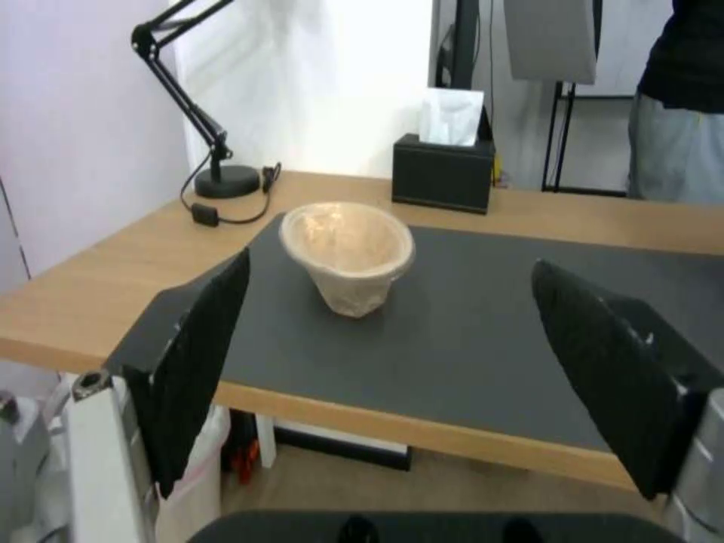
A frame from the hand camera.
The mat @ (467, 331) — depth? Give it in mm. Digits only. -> 432
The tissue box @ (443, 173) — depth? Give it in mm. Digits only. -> 730
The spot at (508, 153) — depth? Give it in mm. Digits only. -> 2952
